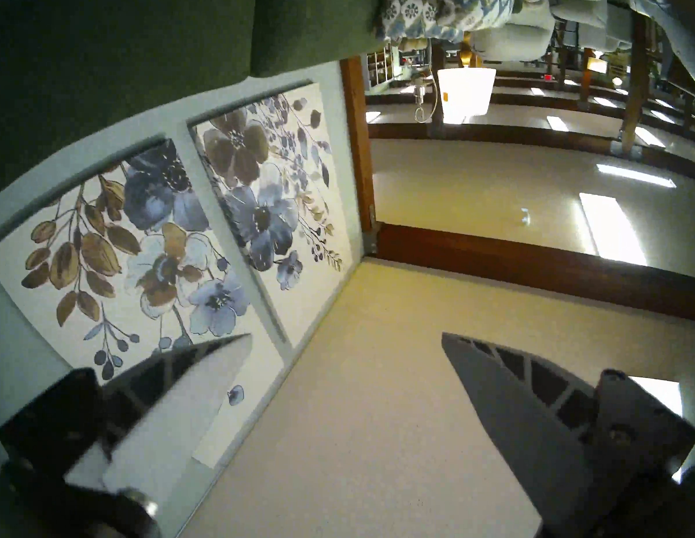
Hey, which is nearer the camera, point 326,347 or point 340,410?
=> point 340,410
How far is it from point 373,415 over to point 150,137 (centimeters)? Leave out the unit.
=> 156
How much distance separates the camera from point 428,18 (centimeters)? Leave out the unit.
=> 89
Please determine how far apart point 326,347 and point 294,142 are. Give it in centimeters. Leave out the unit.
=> 123
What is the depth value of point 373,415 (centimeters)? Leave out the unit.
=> 147
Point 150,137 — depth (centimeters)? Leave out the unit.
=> 75
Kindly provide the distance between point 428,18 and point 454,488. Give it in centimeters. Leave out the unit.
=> 196
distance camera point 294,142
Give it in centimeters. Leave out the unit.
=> 131
